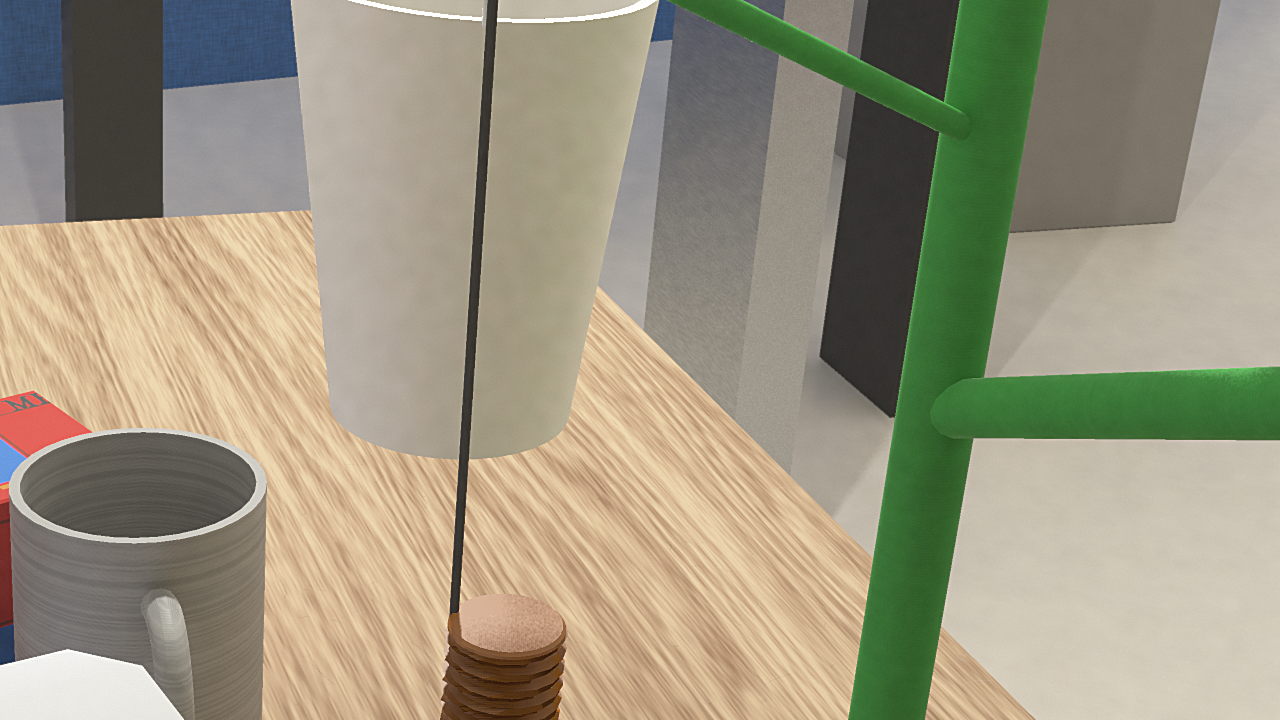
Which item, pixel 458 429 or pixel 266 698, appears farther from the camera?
pixel 266 698

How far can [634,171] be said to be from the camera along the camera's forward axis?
329.3 cm

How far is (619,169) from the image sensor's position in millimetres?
484

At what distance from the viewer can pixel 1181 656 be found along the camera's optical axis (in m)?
2.033

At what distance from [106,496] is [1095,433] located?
351 millimetres

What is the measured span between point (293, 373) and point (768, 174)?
3.254ft

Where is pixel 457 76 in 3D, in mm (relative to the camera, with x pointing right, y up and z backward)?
(-40, 61, -441)

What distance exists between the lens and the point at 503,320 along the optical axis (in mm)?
474

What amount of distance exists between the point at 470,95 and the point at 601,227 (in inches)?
2.20

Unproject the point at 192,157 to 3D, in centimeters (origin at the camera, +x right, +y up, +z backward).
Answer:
(-69.3, 31.4, -315.7)

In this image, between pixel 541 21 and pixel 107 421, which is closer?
pixel 541 21

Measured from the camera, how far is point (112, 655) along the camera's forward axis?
22.20 inches

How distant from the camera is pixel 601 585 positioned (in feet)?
2.488

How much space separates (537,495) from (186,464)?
22.7 cm

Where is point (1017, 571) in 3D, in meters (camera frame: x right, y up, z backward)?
(0.401, -0.225, -2.165)

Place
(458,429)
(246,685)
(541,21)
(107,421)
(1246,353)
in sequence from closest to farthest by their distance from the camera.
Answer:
(541,21) → (458,429) → (246,685) → (107,421) → (1246,353)

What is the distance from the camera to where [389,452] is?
2.767ft

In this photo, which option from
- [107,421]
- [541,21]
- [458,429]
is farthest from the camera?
[107,421]

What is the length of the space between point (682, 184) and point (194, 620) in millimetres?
1470

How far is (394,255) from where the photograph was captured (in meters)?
0.466

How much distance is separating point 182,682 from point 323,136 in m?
0.161

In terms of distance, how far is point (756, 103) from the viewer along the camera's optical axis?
1.847 meters

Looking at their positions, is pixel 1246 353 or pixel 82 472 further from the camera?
pixel 1246 353
